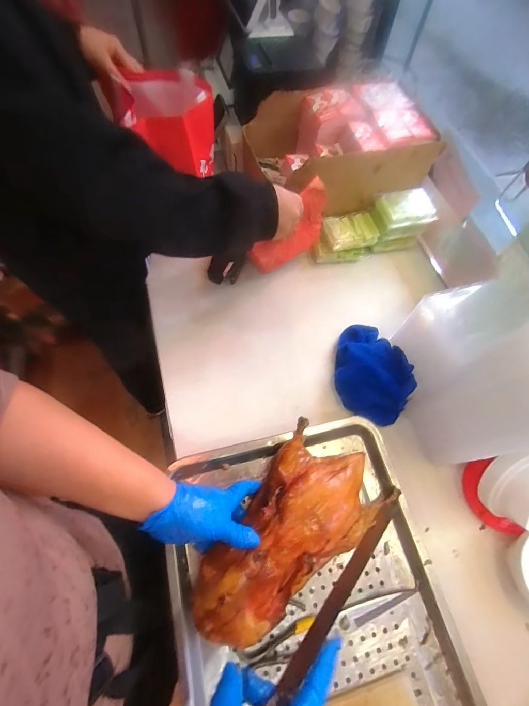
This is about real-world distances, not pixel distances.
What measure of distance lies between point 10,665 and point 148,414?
1.198 meters

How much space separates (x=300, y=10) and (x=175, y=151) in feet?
1.336

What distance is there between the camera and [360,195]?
0.647 metres

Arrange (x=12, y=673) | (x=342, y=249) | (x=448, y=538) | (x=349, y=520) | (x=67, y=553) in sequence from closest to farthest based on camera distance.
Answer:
(x=12, y=673), (x=67, y=553), (x=349, y=520), (x=448, y=538), (x=342, y=249)

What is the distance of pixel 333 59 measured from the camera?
66.2 cm

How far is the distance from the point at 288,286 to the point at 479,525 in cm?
51.7

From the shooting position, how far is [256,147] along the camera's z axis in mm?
702

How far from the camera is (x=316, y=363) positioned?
59.9cm

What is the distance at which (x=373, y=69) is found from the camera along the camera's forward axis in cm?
67.2

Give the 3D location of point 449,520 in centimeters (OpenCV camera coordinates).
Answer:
(28.8, 26.0, 50.2)

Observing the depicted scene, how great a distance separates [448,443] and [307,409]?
0.218 m

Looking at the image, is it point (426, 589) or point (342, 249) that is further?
point (342, 249)

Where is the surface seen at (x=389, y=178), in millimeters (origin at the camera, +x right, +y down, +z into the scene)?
(243, -339, 630)

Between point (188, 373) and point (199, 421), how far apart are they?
90 millimetres

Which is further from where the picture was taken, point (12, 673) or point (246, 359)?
point (246, 359)

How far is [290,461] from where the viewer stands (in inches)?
17.16

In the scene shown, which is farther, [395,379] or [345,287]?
[345,287]

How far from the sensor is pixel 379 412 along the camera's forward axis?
0.520m

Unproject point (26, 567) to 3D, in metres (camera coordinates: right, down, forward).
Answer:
(-0.147, 0.132, 0.199)

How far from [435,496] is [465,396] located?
197 mm

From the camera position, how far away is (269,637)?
1.343 feet

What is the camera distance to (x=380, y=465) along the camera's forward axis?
0.485 m

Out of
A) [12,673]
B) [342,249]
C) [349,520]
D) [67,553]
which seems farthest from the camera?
[342,249]
